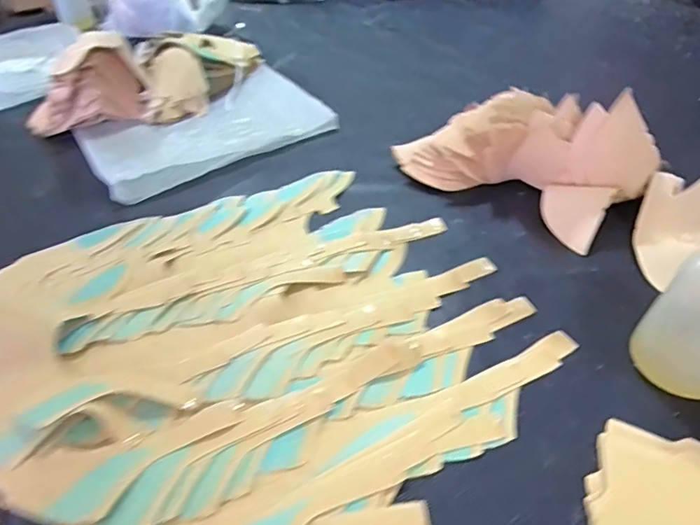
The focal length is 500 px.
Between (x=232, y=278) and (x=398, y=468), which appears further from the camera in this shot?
(x=232, y=278)

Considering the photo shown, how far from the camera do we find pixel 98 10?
43.86 inches

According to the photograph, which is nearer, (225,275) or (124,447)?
(124,447)

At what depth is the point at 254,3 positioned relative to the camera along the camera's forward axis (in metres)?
1.032

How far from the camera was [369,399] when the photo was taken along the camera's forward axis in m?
0.354

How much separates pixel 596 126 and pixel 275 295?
32.0 centimetres

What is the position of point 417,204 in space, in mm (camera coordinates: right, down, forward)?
(72, -62, 527)

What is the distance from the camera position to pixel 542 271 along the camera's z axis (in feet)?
1.450

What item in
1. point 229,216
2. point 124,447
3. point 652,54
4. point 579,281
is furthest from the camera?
point 652,54

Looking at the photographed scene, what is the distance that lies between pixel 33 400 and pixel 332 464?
0.223 metres

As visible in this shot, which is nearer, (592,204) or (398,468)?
(398,468)

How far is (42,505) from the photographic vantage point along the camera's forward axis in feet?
1.019

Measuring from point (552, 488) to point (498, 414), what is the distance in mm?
55

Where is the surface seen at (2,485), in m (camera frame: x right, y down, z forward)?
(-0.227, 0.145, 0.325)

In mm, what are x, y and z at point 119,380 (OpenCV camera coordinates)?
(-166, 85, 358)

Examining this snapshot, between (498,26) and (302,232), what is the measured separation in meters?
0.618

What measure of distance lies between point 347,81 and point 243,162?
0.941 feet

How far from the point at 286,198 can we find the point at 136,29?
608 millimetres

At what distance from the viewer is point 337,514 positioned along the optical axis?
29.7cm

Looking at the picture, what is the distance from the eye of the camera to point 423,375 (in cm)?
36.6

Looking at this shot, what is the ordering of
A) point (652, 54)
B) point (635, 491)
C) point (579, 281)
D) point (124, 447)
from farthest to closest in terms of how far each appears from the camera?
point (652, 54) → point (579, 281) → point (124, 447) → point (635, 491)

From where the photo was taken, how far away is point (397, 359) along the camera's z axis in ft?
1.217

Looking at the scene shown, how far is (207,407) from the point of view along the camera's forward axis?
34.8cm
